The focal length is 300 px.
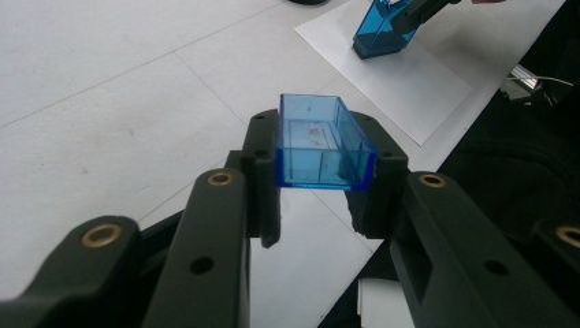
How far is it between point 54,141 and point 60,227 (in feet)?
0.172

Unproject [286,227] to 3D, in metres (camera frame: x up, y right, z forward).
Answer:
(-0.038, -0.002, 0.180)

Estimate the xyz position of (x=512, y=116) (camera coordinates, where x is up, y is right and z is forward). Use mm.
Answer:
(49, 228, 302)

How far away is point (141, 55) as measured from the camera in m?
0.210

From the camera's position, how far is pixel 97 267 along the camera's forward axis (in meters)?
0.053

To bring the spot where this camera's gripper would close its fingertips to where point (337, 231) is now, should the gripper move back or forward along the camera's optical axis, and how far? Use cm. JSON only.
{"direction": "forward", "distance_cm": 7.9}

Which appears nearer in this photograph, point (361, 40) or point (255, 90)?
point (255, 90)

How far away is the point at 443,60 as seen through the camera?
0.966ft

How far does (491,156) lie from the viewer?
0.258 m

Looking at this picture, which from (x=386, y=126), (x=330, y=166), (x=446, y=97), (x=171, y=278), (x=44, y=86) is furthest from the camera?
(x=446, y=97)

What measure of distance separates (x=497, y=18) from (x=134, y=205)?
438 mm

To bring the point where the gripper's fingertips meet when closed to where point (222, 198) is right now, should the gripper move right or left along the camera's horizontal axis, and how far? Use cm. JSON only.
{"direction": "left", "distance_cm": 2.1}

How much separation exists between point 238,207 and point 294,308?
11.5 cm

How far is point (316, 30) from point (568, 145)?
0.926ft

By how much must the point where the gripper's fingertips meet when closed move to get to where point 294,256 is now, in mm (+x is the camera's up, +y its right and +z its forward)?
(-58, -2, 66)

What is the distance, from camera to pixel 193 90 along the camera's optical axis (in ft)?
0.680

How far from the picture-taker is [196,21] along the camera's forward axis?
238 mm

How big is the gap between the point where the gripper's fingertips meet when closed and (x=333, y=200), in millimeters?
96

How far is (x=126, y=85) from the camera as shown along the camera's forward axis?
0.197m

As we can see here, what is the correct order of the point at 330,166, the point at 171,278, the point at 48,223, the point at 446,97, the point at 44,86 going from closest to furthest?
the point at 171,278, the point at 330,166, the point at 48,223, the point at 44,86, the point at 446,97

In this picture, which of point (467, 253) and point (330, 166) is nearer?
point (467, 253)

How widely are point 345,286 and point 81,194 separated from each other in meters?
0.156

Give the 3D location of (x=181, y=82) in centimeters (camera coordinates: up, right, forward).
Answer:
(5.7, -7.7, 20.8)

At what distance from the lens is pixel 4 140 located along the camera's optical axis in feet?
0.534

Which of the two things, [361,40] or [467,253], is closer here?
[467,253]

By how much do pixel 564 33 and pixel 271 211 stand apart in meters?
1.248

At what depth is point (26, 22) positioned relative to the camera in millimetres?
199
